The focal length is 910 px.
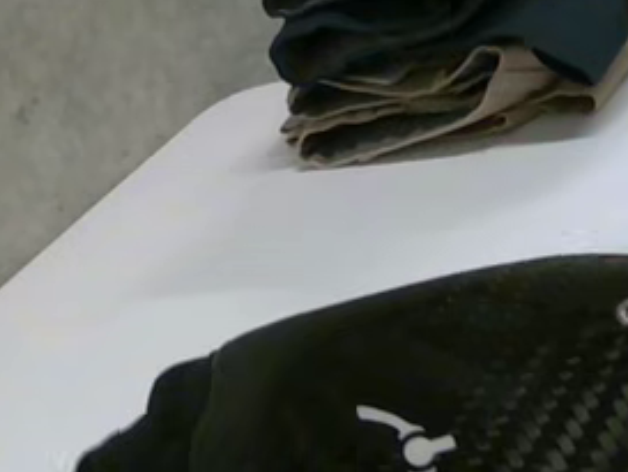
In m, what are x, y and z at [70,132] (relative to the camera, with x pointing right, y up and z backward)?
(-0.221, 0.093, -0.799)

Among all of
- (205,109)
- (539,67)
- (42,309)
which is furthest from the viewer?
(205,109)

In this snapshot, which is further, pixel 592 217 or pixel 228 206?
pixel 228 206

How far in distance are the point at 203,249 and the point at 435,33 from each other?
0.699 feet

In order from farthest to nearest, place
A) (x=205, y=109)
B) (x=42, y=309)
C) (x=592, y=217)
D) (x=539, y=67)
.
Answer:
(x=205, y=109)
(x=42, y=309)
(x=539, y=67)
(x=592, y=217)

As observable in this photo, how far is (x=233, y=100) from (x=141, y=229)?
272 mm

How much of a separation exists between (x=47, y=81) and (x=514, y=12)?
44.5 cm

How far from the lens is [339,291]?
487 millimetres

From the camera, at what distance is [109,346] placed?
0.545m

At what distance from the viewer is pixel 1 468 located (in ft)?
1.554

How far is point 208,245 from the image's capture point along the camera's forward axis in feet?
2.025

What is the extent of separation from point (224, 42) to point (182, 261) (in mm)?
438

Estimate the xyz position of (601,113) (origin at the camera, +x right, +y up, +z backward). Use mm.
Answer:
(170, 73, -548)

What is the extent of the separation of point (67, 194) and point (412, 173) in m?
0.353

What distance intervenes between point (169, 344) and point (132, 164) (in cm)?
38.0

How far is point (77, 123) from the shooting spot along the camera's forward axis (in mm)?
805

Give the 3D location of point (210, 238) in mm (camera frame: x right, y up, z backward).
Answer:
(-72, -1, -628)

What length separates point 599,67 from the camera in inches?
19.77

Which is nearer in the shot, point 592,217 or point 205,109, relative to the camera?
point 592,217

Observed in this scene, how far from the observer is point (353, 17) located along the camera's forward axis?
22.10 inches

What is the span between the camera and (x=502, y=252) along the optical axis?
45.9 centimetres

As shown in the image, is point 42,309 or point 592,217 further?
point 42,309

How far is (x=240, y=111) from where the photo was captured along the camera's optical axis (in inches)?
34.58
